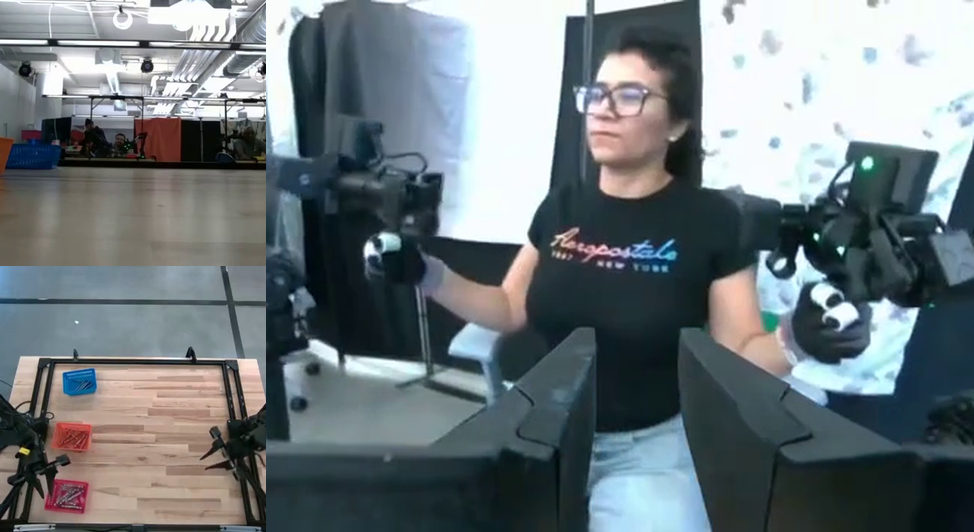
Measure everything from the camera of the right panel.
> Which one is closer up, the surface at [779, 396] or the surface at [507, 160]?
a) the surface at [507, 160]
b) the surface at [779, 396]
b
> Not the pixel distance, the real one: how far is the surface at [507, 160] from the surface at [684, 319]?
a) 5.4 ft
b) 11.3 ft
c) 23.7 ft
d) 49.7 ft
a
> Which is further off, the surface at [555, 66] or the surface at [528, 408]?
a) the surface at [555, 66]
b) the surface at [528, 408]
a
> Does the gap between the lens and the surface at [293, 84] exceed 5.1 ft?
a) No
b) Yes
b
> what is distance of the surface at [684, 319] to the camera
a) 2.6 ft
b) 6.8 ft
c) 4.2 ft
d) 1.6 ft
a
